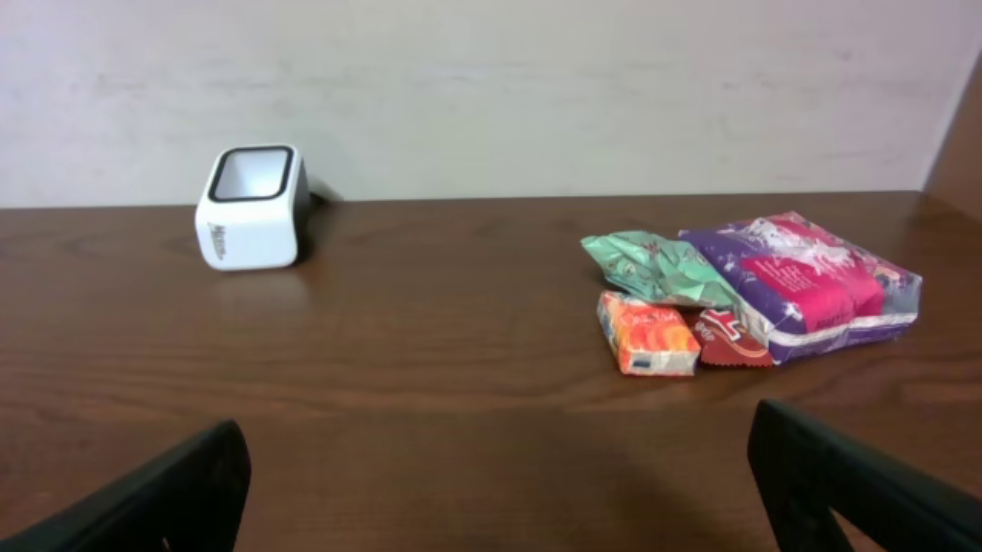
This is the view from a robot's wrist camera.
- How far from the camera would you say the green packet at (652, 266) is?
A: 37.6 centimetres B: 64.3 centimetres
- A
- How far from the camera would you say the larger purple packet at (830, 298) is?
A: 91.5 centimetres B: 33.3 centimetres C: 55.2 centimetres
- B
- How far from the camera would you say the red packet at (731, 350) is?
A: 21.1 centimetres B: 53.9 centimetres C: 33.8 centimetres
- C
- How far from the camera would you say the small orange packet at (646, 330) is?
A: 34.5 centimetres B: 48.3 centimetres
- A
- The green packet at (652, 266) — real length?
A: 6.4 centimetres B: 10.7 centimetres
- B
